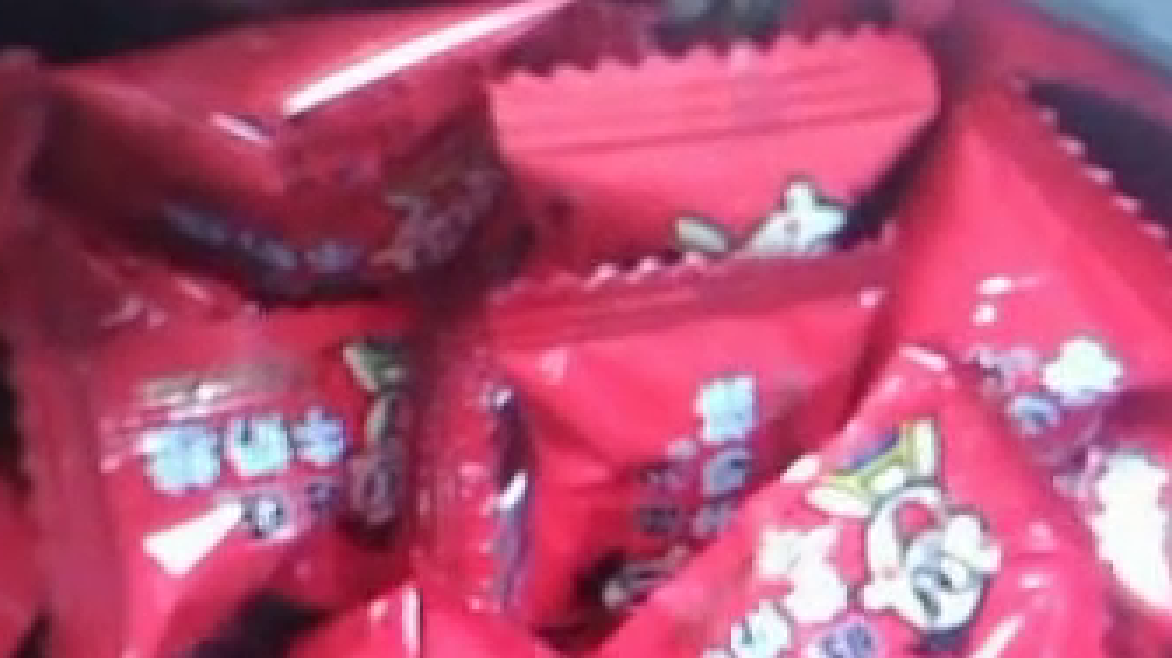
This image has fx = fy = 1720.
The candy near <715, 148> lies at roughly 4 inches from the camera.
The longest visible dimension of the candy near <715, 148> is 1 inch.
